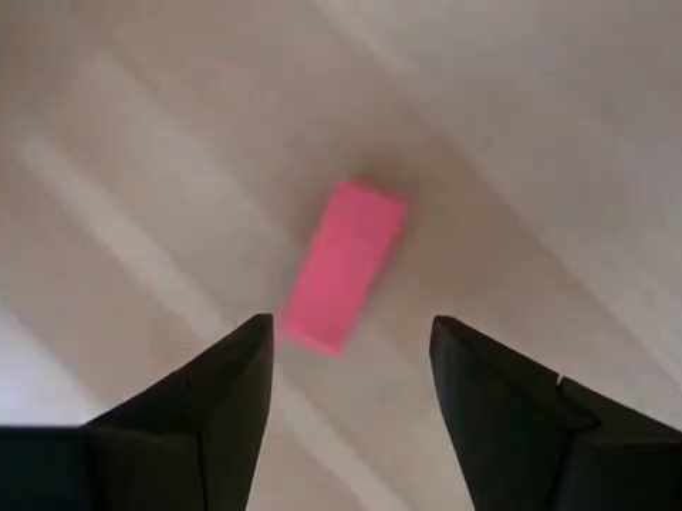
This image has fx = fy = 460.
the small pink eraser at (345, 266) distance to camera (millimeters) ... 128
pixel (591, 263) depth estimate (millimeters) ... 124
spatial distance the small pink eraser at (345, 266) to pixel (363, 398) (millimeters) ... 43
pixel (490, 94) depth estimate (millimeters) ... 119
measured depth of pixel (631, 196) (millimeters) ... 120
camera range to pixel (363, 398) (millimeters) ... 141
